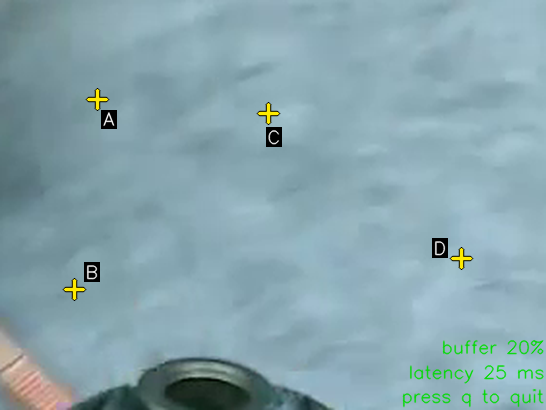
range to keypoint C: 18.9 cm.
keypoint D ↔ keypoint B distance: 8.5 cm.
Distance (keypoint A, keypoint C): 3.8 cm.
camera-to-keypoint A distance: 19.4 cm.
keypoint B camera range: 19.5 cm.
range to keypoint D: 18.4 cm.
